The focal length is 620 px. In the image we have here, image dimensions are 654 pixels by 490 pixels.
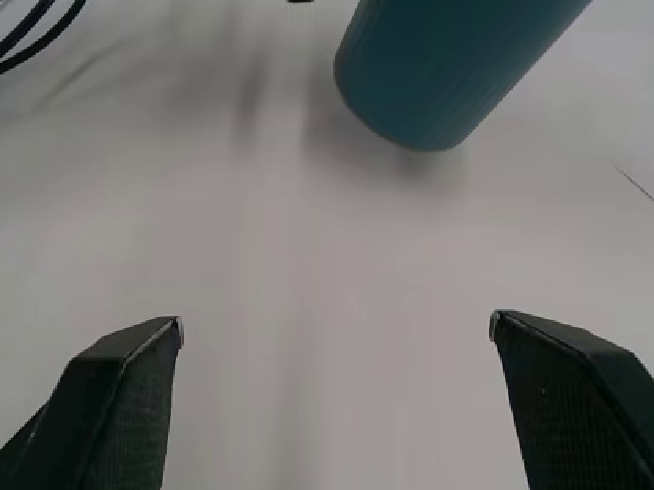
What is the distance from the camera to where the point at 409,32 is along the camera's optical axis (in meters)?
0.25

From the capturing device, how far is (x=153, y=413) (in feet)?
0.27

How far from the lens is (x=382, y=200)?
1.010ft

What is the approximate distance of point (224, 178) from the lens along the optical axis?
30.1 cm

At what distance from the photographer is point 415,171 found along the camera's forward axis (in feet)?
1.06

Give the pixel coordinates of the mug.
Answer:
(469, 24)

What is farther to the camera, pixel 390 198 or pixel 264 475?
pixel 390 198

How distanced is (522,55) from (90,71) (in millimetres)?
218

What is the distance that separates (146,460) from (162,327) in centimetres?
2.2

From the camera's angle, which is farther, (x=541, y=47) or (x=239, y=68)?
(x=239, y=68)

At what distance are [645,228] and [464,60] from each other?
0.15 meters

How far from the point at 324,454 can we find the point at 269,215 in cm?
11.7

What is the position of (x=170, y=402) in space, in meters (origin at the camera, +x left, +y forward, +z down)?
(0.025, 0.096, 0.025)

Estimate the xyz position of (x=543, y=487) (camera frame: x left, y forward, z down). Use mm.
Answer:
(-29, 82, 33)

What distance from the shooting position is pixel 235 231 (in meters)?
0.28

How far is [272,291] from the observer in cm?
26.9

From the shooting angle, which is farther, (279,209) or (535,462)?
(279,209)

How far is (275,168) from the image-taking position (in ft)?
1.02
